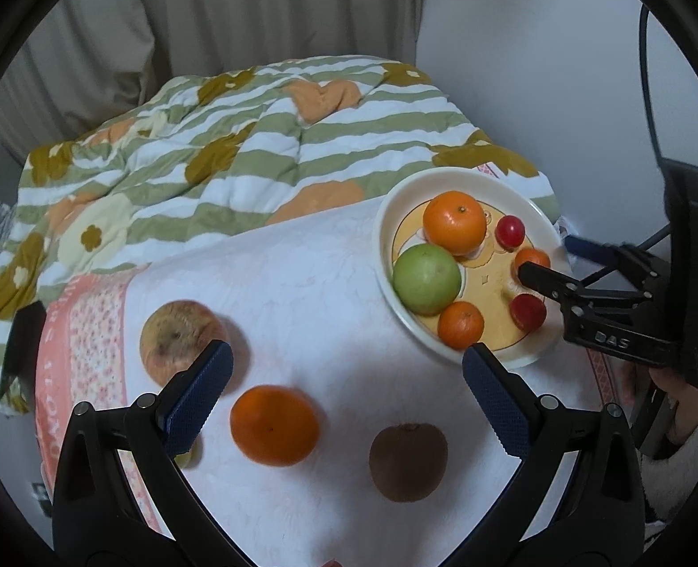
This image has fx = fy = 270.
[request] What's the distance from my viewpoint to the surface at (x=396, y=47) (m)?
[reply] approx. 0.91 metres
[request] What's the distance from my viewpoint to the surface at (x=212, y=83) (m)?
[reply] approx. 0.71 metres
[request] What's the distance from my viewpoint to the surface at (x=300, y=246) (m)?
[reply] approx. 0.25 metres
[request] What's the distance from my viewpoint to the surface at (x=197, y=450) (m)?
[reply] approx. 0.17 metres
